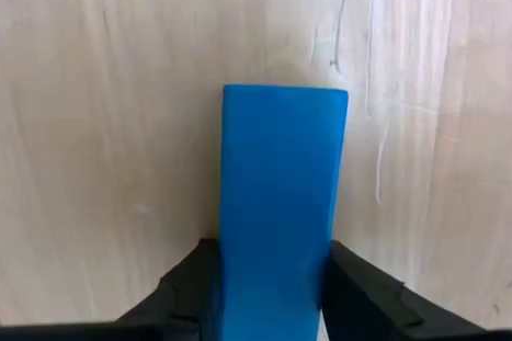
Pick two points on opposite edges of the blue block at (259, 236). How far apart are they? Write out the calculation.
True span: about 2.7 cm
Edges: (219, 235), (330, 239)
Span in pixels = sqrt((330 - 219)^2 + (239 - 235)^2) = 111 px
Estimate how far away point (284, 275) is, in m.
0.09
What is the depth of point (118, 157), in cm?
8.7
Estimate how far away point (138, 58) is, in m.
0.08
